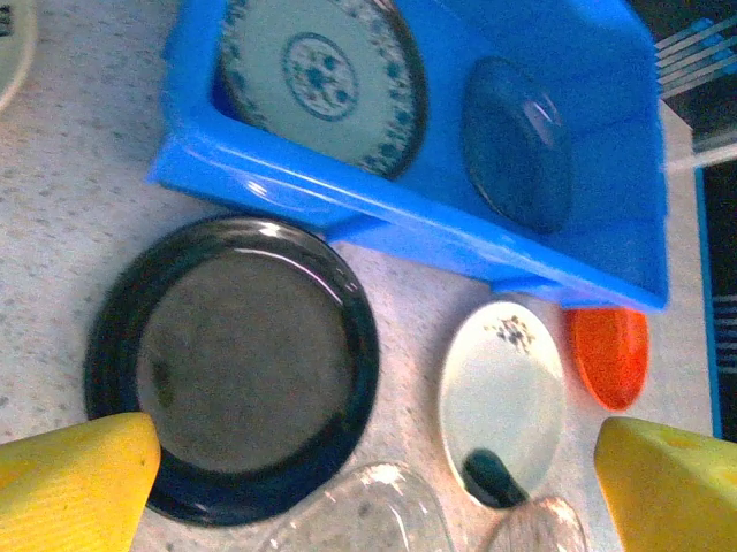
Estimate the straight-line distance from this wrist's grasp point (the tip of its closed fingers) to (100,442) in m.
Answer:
0.051

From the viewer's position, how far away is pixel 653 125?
14.19 inches

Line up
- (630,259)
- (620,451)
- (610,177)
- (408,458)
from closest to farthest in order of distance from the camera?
(620,451) < (408,458) < (630,259) < (610,177)

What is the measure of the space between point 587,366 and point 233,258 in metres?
0.363

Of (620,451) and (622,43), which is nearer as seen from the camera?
(620,451)

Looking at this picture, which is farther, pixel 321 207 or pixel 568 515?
pixel 568 515

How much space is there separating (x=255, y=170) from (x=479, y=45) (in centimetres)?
30.9

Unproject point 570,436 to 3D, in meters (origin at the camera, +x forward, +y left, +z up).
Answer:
(0.412, -0.187, -0.149)

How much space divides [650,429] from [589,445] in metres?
0.407

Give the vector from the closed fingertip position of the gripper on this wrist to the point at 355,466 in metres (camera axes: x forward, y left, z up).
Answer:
(0.176, 0.009, -0.081)

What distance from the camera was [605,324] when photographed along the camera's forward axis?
0.465m

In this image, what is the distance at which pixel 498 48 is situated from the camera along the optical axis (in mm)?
394

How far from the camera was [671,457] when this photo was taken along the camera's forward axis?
71 mm

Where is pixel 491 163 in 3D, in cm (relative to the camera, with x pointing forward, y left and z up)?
(36.9, -10.1, 9.2)

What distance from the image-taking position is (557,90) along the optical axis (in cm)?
42.1

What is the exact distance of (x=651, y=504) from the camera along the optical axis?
0.075 m

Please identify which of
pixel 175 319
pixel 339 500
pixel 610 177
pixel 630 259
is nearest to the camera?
pixel 175 319

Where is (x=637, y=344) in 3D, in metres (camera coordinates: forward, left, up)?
(0.484, -0.293, -0.075)

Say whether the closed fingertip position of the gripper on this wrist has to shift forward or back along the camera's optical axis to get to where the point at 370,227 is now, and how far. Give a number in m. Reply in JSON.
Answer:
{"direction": "forward", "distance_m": 0.130}

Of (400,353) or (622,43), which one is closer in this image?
(400,353)

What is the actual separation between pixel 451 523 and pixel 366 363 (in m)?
0.145

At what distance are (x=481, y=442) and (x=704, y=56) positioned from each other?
0.579 m

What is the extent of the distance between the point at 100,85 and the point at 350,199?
5.45 inches

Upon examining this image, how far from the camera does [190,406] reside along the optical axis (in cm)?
21.2

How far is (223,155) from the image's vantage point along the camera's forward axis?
142mm

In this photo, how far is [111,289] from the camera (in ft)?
0.661

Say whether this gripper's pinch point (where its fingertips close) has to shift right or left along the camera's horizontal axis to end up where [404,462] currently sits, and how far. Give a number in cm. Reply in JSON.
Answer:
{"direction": "right", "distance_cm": 2.2}
